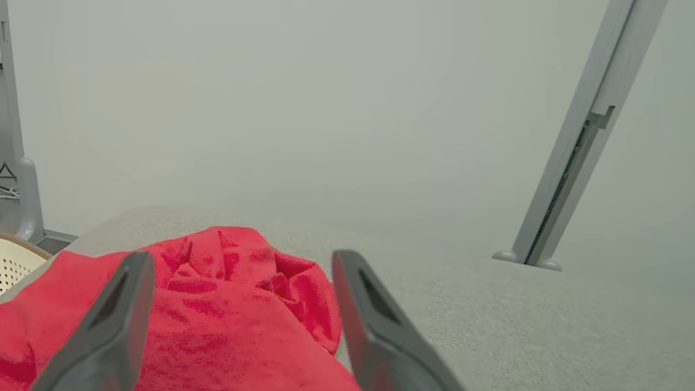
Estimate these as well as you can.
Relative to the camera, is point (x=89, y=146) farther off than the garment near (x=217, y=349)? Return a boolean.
true
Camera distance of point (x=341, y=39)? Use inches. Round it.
Somewhere near 29 in.
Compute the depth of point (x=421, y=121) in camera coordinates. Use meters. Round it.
It's 0.77 m away.
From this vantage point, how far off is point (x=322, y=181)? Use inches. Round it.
Approximately 32 in.
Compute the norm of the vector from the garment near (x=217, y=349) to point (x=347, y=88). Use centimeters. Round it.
It's about 61 cm.
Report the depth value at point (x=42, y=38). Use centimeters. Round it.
It's roughly 72 cm from the lens.
